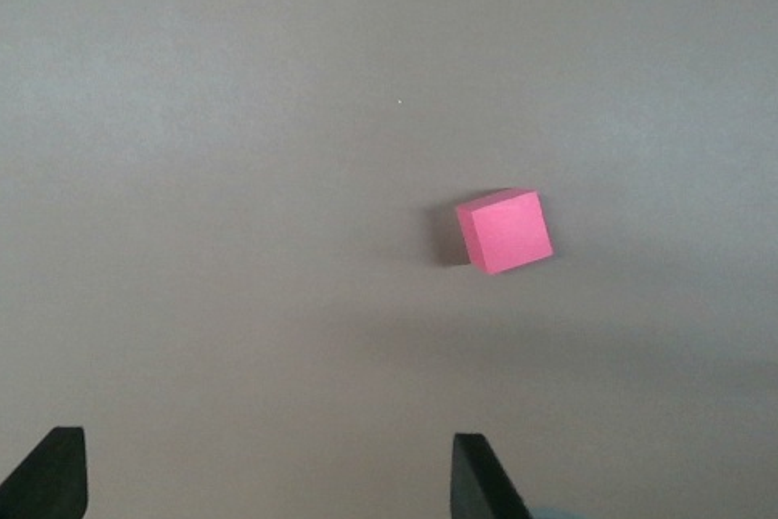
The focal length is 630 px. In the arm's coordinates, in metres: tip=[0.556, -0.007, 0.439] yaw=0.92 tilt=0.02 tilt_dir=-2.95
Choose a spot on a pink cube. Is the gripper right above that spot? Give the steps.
Pink cube: at (502, 224)
Where the gripper would land: (307, 263)
Gap right in the picture ≈ 0.171 m
Gap up in the picture ≈ 0.037 m
Picture right, in the arm's axes = (cos(yaw), sin(yaw)) = (cos(0.92), sin(0.92)) = (0.606, 0.796)
Picture up, in the arm's axes = (-sin(yaw), cos(yaw)) = (-0.796, 0.606)
Move = gap right × picture right + gap up × picture up = 0.171 × (0.606, 0.796) + 0.037 × (-0.796, 0.606) = (0.074, 0.159) m
New position = tip + move = (0.556, -0.007) + (0.074, 0.159) = (0.630, 0.152) m
Distance to move = √(0.074² + 0.159²) = 0.175 m
Lined up (within 0.02 m)? 0.175 ≥ 0.02, so no
